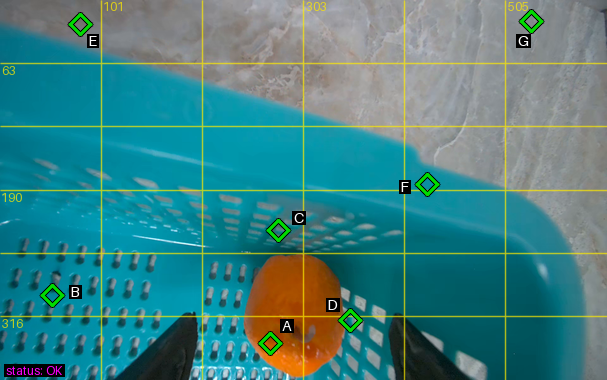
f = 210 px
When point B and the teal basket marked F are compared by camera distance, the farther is point B.
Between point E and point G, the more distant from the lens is point G.
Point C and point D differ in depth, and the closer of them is point C.
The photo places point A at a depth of 10.3 centimeters.
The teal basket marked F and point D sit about 10.4 centimeters from each other.
